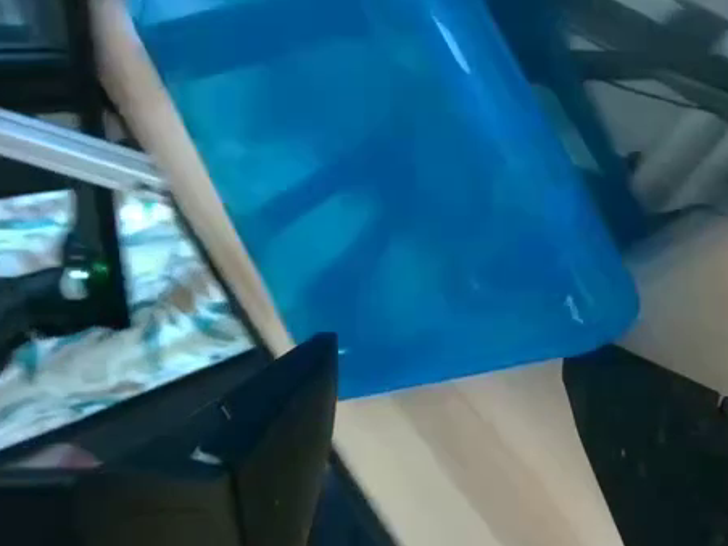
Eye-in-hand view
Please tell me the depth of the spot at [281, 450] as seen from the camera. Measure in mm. The camera is 72 mm from the spot at [281, 450].
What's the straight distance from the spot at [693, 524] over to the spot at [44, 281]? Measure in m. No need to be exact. I'd say 0.56 m.
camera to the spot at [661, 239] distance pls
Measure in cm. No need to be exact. Maybe 8 cm.
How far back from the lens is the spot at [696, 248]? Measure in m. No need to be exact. 0.08 m.
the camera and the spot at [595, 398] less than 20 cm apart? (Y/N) Y
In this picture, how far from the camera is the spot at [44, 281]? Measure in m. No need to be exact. I'd estimate 0.51 m.
